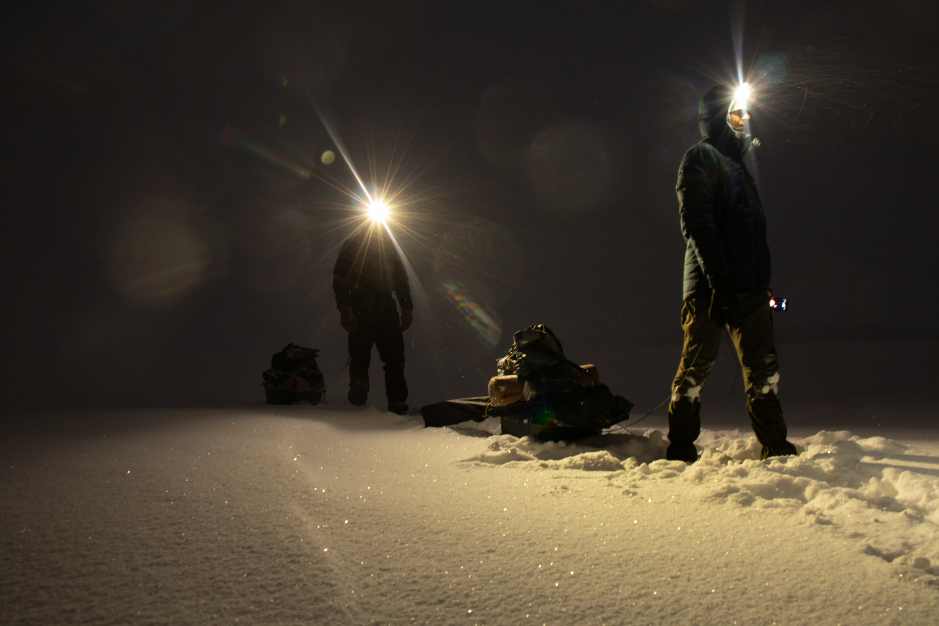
Could you tell me how long the standing person with headlamp seen at x=725, y=277 is in the real world (m)? Number only.
Answer:
1.77
Could you tell me how long the hooded jacket seen at x=720, y=207 is in the real world (m)? Number only.
Answer:
0.96
In this picture, how far from the camera is the standing person with headlamp seen at x=725, y=277 (m)? Number only.
Answer:
2.70
